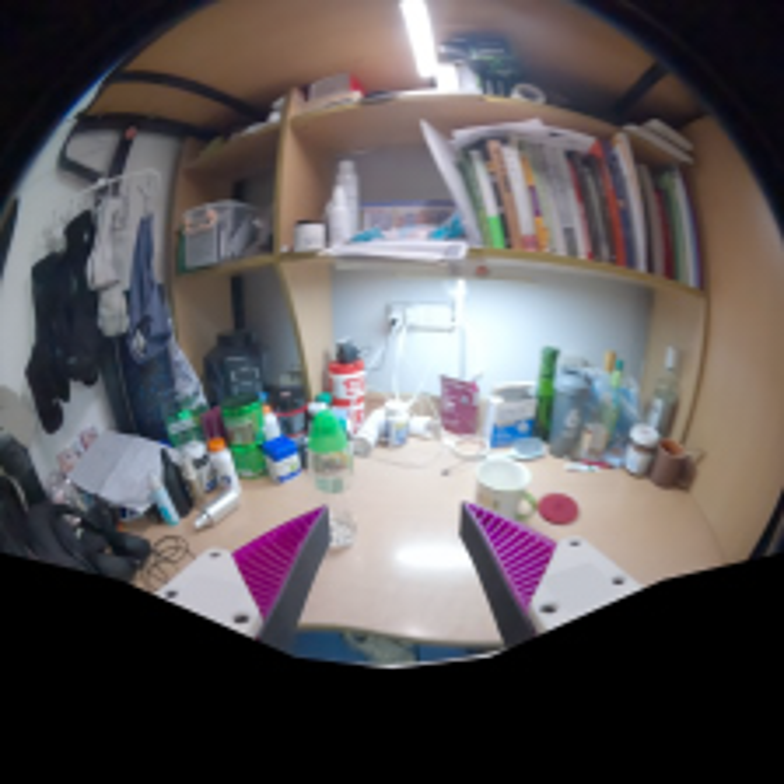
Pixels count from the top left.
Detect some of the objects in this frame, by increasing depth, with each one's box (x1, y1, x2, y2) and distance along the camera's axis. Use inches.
1. book: [581, 154, 616, 262]; 15.6 in
2. book: [525, 140, 567, 256]; 16.7 in
3. book: [486, 140, 522, 248]; 16.9 in
4. book: [542, 147, 581, 256]; 17.1 in
5. book: [500, 140, 539, 252]; 17.8 in
6. book: [469, 147, 504, 248]; 18.2 in
7. book: [455, 150, 490, 248]; 18.9 in
8. red round coaster: [539, 494, 578, 525]; 19.5 in
9. white mug: [476, 455, 536, 522]; 20.0 in
10. green capped bottle: [536, 346, 560, 441]; 28.2 in

